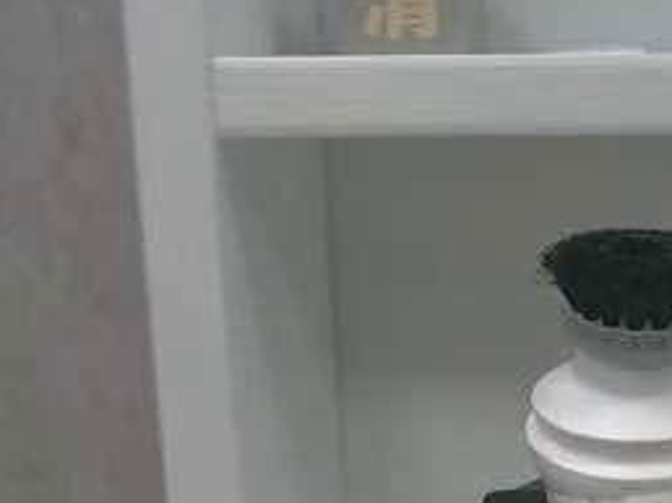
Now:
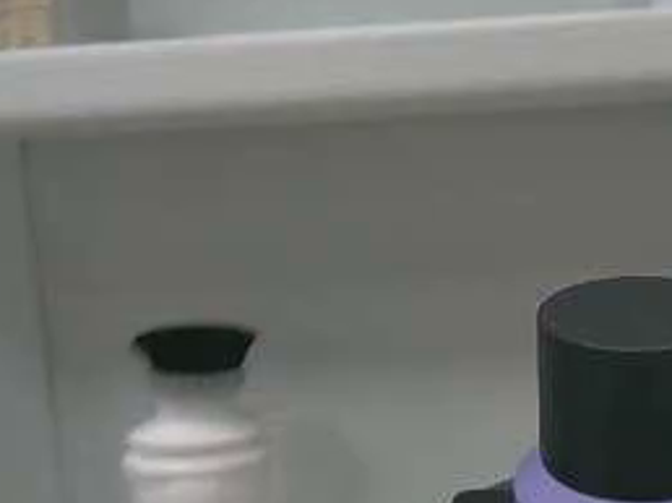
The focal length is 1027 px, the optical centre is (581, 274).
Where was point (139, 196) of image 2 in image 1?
[446, 189]
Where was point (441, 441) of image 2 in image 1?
out of view
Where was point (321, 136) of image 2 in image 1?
[653, 134]
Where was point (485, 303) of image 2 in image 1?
out of view
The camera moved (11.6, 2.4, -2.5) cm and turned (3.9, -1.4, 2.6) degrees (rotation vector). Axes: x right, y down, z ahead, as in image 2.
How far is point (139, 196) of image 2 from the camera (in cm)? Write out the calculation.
In image 1: (446, 189)
Lens distortion: small
With the camera's turn undone = (446, 189) rotated by (-3.9, 1.4, -2.6) degrees = (470, 265)
Parallax in x = 470 - 139 = 331 px
Pixels from centre = 470 - 581 = -111 px
Depth = (focal length × move right - pixels from centre × move ahead) / parallax = (1027 × 11.6 - (-111) × (-2.5)) / 331 = (11913.2 - 277.5) / 331 = 11635.7 / 331 = 35.2 cm
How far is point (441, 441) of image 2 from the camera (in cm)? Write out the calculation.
In image 1: out of view, so can't triangulate
Depth ≈ 35.8 cm
